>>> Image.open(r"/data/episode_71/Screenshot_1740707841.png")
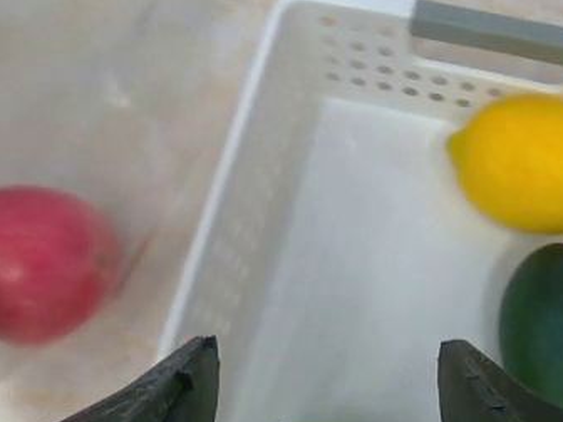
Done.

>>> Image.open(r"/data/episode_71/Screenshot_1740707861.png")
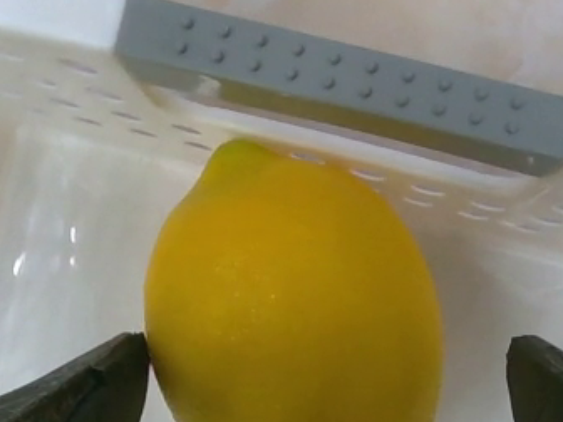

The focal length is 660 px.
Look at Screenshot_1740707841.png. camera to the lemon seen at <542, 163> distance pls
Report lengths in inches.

~11.6in.

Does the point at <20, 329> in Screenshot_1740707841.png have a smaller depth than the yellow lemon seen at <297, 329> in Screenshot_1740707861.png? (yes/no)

No.

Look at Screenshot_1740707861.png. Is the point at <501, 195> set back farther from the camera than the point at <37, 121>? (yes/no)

No.

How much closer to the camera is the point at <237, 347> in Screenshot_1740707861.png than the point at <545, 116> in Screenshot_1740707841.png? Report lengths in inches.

6.9in.

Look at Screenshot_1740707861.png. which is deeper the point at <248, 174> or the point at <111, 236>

The point at <111, 236>.

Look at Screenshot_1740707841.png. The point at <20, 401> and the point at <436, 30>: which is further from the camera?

The point at <20, 401>.

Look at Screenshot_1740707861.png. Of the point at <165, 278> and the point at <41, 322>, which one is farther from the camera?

The point at <41, 322>.

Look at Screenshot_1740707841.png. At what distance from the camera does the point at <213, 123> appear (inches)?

~15.6in.

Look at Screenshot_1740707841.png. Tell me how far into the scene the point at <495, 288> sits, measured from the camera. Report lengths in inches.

~13.3in.

